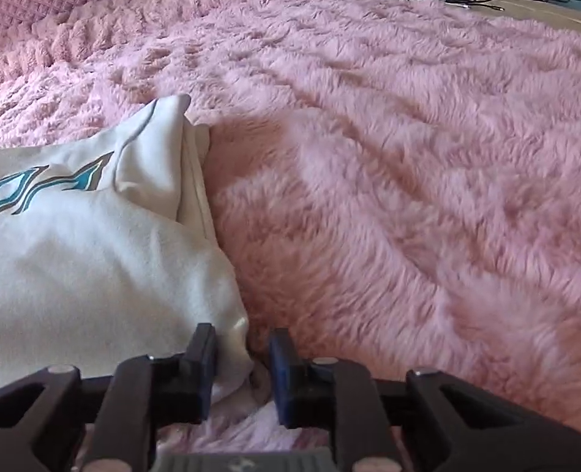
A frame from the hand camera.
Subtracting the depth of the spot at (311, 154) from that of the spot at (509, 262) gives -11 cm.
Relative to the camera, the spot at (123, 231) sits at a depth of 17 cm.
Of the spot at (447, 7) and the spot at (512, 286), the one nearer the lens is the spot at (512, 286).
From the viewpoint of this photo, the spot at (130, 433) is 6 cm away.
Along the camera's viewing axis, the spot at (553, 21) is 74 cm out.
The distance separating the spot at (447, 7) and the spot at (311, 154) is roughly 64 cm.
